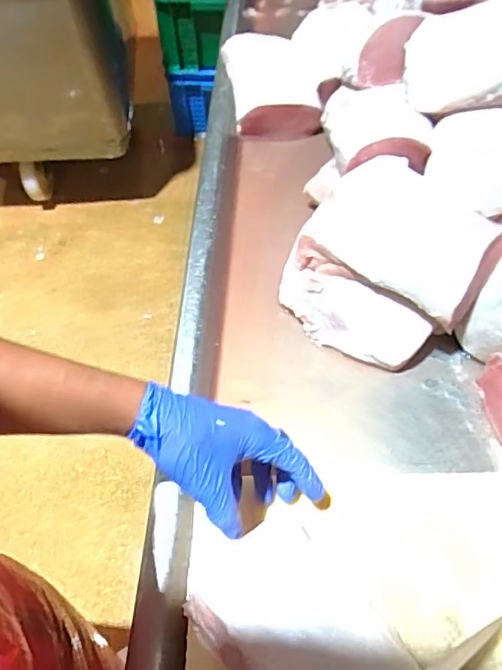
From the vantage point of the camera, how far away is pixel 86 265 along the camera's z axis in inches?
67.23

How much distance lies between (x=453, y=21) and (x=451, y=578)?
1.894 ft

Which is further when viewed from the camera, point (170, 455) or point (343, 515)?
point (343, 515)

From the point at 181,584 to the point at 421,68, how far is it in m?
0.58

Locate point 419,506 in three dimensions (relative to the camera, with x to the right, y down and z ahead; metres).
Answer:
(0.152, 0.155, 0.485)

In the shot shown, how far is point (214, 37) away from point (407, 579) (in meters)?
1.64

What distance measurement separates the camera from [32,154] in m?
1.62

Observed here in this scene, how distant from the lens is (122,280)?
5.587 feet

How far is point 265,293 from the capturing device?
619mm

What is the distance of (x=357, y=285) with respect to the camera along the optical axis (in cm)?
56.8

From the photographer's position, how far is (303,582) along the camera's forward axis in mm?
466

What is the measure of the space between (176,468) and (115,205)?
5.182 ft

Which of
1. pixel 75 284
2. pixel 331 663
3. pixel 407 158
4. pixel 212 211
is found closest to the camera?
pixel 331 663

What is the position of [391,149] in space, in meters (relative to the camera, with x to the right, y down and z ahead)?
(0.145, -0.191, 0.571)

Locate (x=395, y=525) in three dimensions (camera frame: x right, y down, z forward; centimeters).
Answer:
(13.0, 17.1, 48.1)

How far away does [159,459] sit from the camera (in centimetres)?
38.9

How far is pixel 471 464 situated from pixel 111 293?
1352mm

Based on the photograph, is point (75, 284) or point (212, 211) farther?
point (75, 284)

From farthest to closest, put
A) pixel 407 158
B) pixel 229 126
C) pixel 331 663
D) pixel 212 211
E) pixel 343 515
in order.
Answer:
pixel 229 126 > pixel 212 211 > pixel 407 158 > pixel 343 515 > pixel 331 663

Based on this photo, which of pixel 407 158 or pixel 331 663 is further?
pixel 407 158

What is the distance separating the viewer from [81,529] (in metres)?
1.32

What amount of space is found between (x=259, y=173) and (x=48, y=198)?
1.31 meters

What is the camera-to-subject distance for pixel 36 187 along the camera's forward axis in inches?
69.27
